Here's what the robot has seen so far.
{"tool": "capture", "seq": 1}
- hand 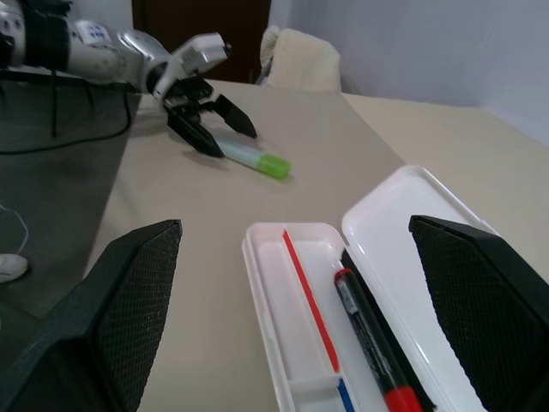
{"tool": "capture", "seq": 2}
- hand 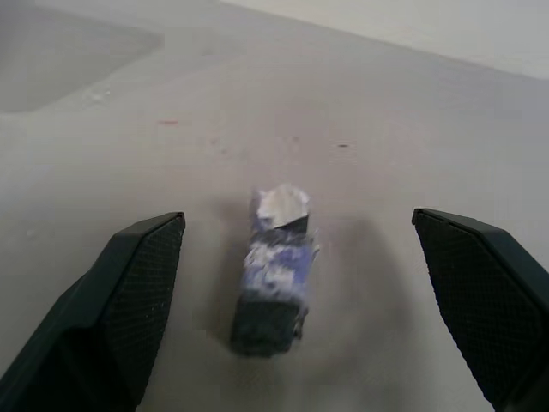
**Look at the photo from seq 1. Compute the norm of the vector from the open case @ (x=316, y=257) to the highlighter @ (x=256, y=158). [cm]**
15.0

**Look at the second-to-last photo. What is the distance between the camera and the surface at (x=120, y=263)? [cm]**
6.8

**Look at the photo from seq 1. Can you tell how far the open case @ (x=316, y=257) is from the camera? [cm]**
29.9

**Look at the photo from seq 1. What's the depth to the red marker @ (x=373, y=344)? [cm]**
22.2

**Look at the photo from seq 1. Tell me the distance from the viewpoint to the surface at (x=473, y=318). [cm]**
7.3

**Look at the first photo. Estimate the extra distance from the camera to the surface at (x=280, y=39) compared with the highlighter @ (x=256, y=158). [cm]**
82.1

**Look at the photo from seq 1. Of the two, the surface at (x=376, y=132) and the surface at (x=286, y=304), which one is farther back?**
surface at (x=376, y=132)

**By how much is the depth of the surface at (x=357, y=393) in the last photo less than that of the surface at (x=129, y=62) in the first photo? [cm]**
31.6

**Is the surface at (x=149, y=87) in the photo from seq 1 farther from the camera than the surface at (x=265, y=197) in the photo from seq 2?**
Yep

